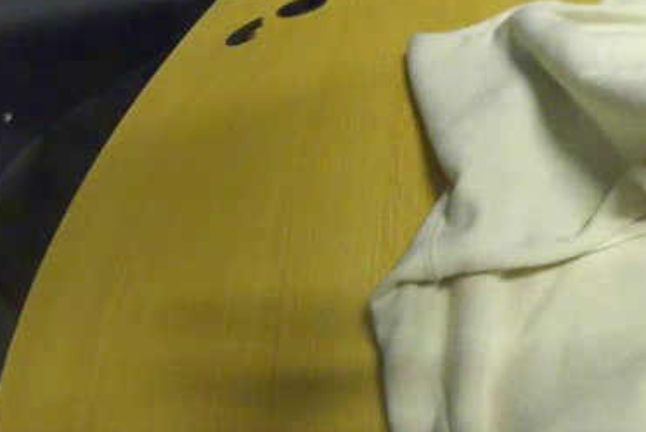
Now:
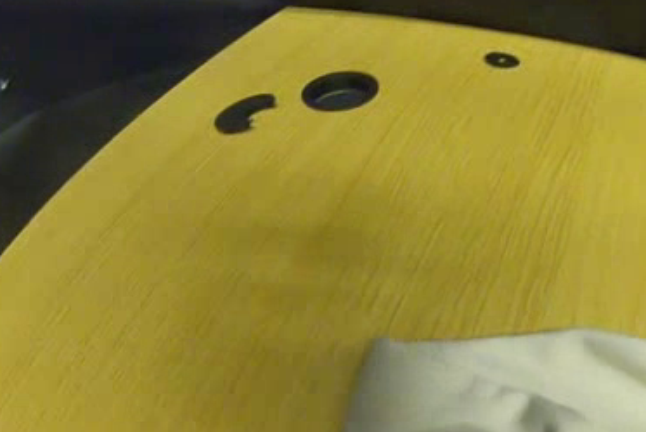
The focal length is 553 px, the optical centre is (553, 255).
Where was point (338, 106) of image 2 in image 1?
[305, 18]
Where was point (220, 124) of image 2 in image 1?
[227, 51]
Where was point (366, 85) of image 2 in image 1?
[316, 5]
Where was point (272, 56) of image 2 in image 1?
[235, 18]
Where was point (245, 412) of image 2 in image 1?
[339, 125]
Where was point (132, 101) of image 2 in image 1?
[125, 95]
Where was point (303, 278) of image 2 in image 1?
[341, 74]
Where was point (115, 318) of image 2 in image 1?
[217, 138]
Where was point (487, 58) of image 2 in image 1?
out of view
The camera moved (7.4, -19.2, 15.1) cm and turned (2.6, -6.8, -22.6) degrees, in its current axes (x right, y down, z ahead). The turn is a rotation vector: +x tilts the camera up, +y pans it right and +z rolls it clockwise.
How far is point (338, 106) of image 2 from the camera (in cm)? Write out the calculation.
Match in image 1: (305, 18)
Lens distortion: too large to triangulate
Estimated depth ≈ 34.3 cm
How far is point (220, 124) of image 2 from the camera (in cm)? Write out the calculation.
Match in image 1: (227, 51)
Lens distortion: too large to triangulate
Estimated depth ≈ 32.2 cm
